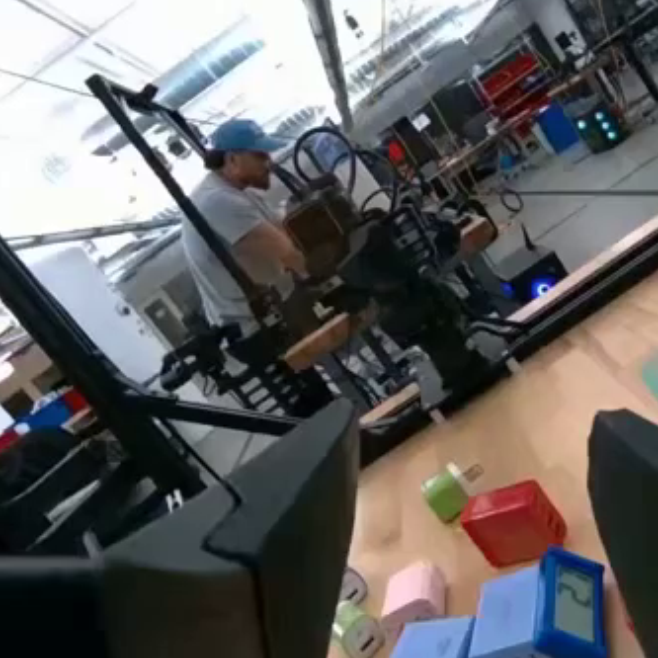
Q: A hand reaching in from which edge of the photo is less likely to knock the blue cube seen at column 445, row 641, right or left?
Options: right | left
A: left
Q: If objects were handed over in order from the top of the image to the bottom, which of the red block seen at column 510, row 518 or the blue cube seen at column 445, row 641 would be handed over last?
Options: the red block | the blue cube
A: the blue cube
